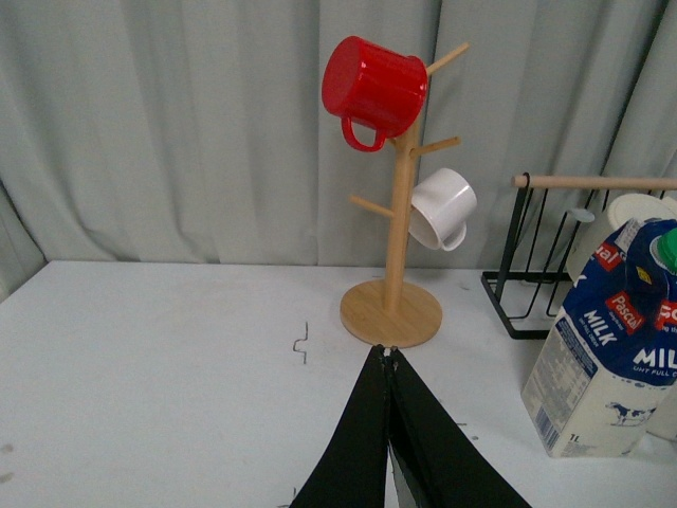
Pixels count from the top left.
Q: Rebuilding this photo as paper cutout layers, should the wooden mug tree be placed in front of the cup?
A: No
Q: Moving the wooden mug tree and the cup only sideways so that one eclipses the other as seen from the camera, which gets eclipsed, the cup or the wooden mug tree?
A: The wooden mug tree
